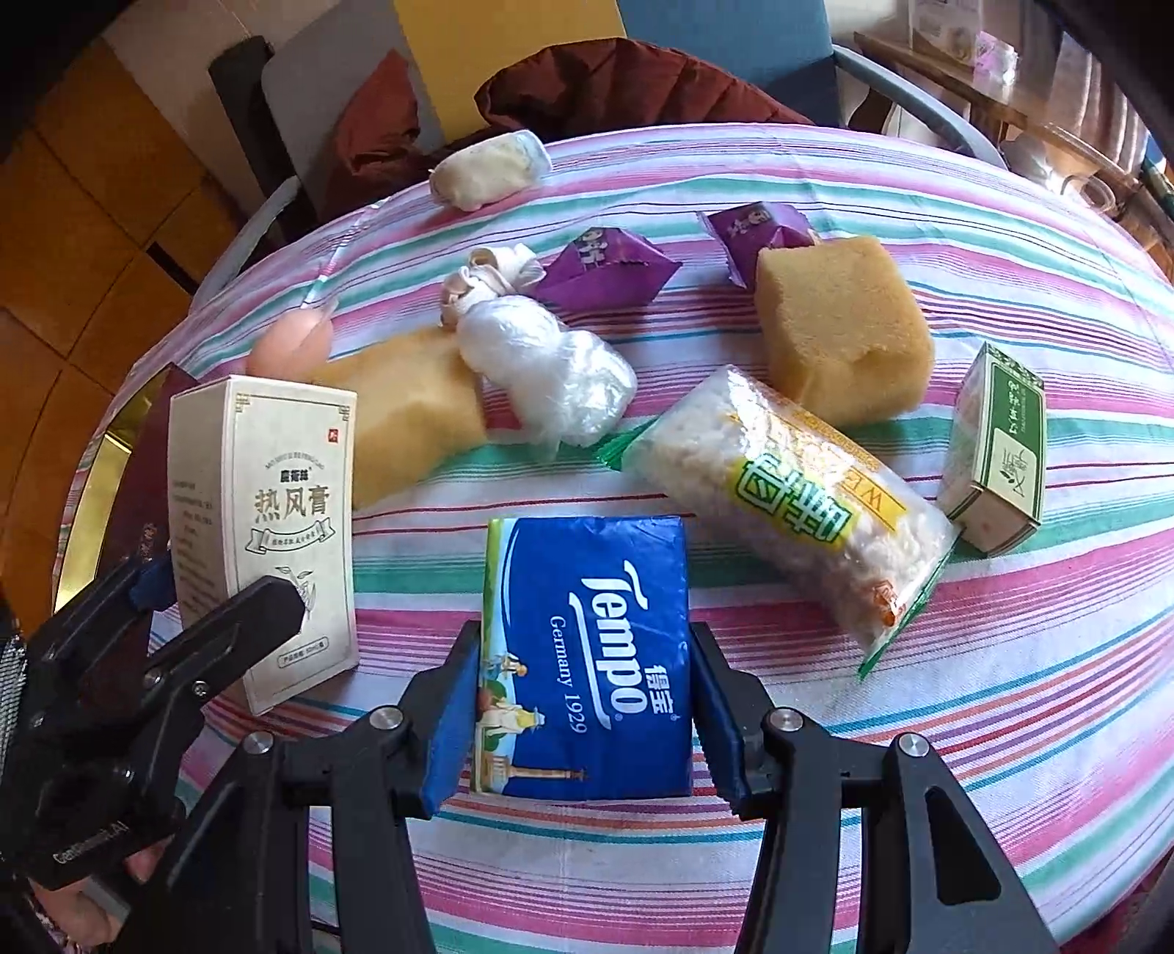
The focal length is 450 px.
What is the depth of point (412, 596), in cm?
15.2
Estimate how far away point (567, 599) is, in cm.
10.7
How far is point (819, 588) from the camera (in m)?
0.112
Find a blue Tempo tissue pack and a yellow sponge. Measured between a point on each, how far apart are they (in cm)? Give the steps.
Blue Tempo tissue pack: at (585, 621), depth ~ 10.5 cm
Yellow sponge: at (850, 346), depth ~ 11.4 cm
Difference across the image ~ 11.2 cm
Depth difference = 11.4 - 10.5 = 0.9 cm
Distance = sqrt(difference across the image**2 + depth difference**2) = sqrt(11.2**2 + 0.9**2) = 11.2 cm
